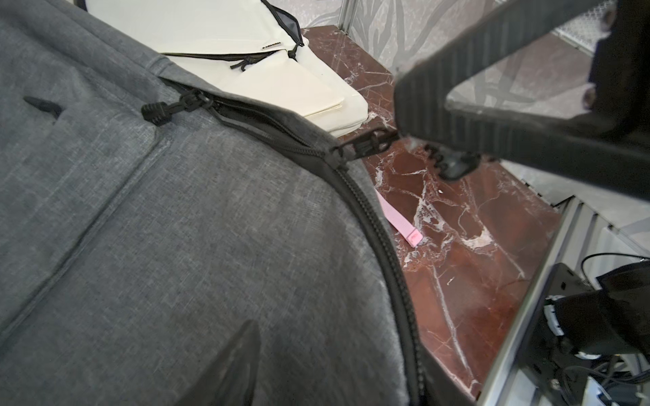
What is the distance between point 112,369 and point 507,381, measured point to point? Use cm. ~37.0 cm
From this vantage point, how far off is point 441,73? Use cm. ~6.2 cm
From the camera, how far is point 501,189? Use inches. ~17.5 in
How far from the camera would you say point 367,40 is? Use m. ~0.696 m
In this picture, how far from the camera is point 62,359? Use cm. ~11.0 cm
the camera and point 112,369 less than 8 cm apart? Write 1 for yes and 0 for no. 0
